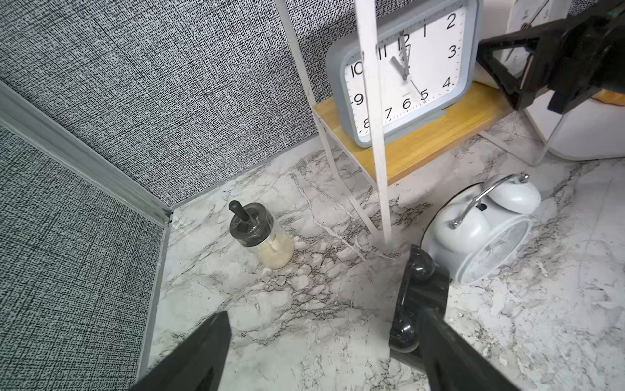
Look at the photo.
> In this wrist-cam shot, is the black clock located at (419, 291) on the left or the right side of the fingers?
right
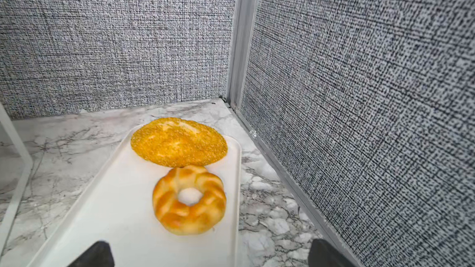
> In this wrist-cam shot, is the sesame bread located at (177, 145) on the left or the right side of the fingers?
left
